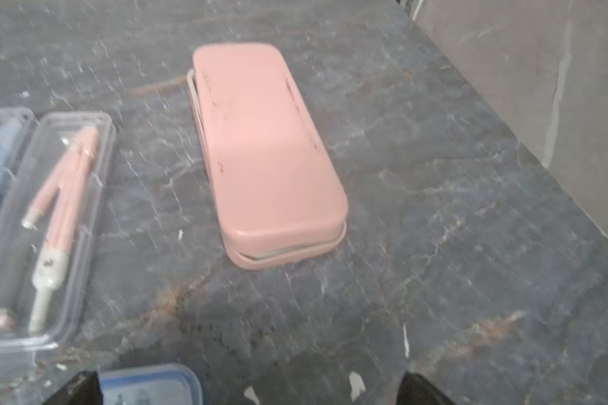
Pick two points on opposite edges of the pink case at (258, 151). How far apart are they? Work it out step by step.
Actual size ≈ 7.2 cm
Opposite edges: (205, 164), (320, 137)
Size in the image = √((320 - 205)² + (164 - 137)²) = 118 px
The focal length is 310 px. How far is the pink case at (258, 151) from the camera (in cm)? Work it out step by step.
Distance from the camera = focal length × actual size / size in the image = 310 × 7.2 / 118 = 18.9 cm
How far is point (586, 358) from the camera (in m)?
0.155
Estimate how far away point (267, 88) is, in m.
0.212
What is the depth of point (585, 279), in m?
0.179
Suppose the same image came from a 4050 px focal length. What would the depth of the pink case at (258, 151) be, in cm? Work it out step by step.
Distance from the camera = focal length × actual size / size in the image = 4050 × 7.2 / 118 = 247.1 cm
